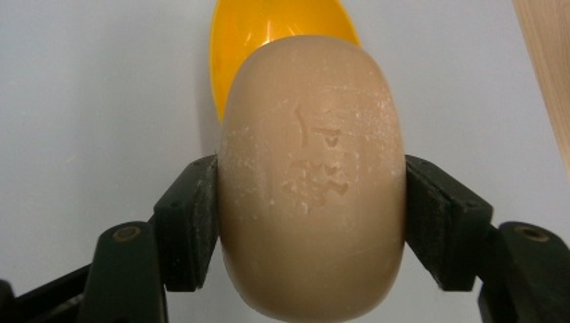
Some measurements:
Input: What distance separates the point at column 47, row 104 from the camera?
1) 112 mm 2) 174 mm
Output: 2)
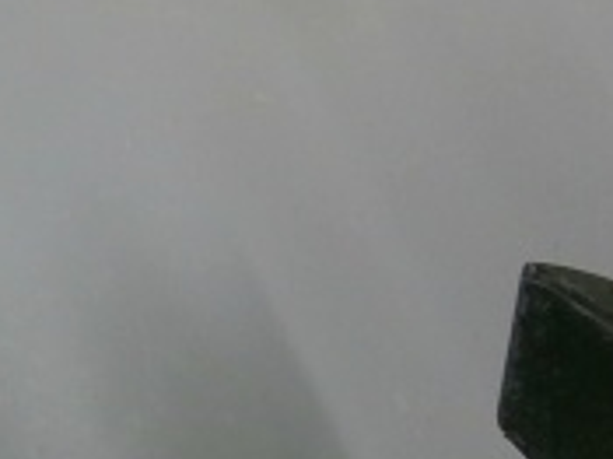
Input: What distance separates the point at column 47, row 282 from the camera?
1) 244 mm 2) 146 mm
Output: 2)
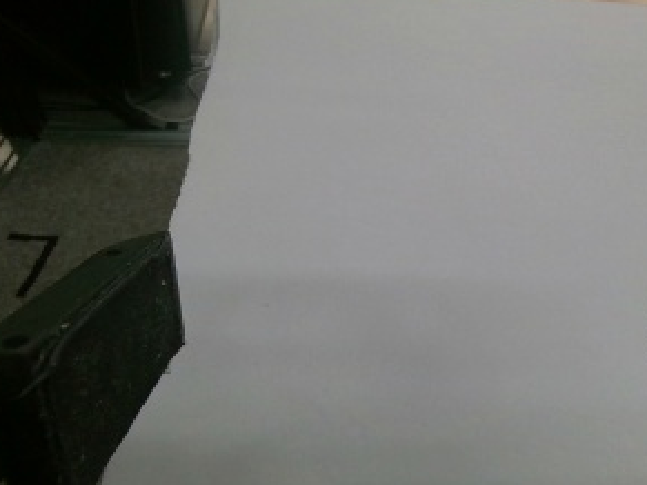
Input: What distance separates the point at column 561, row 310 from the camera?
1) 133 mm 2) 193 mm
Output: 2)
